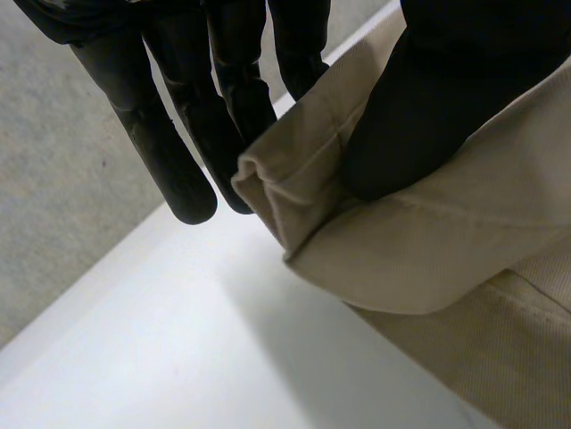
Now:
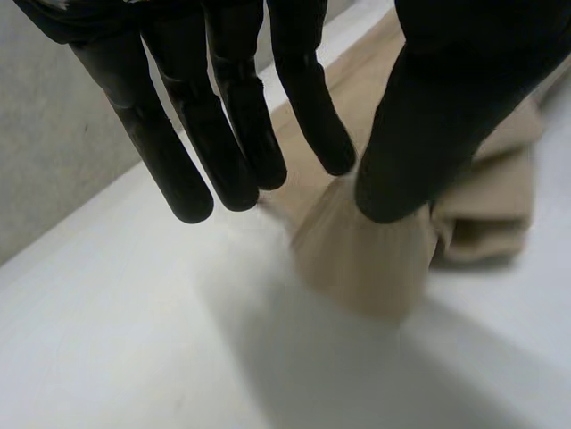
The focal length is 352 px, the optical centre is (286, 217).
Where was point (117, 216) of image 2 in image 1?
[142, 278]
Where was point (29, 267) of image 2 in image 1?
[42, 345]
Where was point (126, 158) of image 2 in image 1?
[152, 197]
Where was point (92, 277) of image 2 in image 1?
[109, 385]
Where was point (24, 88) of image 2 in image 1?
[30, 125]
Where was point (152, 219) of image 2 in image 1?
[187, 289]
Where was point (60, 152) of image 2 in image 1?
[75, 195]
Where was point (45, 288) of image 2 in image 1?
[52, 390]
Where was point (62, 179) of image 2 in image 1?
[81, 226]
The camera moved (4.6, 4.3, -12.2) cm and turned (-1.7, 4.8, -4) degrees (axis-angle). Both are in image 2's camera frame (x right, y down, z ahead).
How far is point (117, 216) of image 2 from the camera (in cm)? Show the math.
Match in image 1: (142, 278)
Lens distortion: small
Corrected for the turn = (142, 278) rotated by (1.7, -4.8, 4) degrees = (103, 258)
Shift in y = 258 - 216 = 42 px
Pixels from centre = 258 - 217 = 41 px
Depth = (focal length * move down - pixels from centre * move ahead) / shift = (352 * 4.3 - 41 * (-12.2)) / 42 = (1513.6 - (-500.2)) / 42 = 2013.8 / 42 = 47.9 cm
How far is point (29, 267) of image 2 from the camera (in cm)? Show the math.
Match in image 1: (42, 345)
Lens distortion: small
Corrected for the turn = (42, 345) rotated by (1.7, -4.8, 4) degrees = (-10, 322)
Shift in y = 322 - 267 = 55 px
Pixels from centre = 322 - 217 = 105 px
Depth = (focal length * move down - pixels from centre * move ahead) / shift = (352 * 4.3 - 105 * (-12.2)) / 55 = (1513.6 - (-1281)) / 55 = 2794.6 / 55 = 50.8 cm
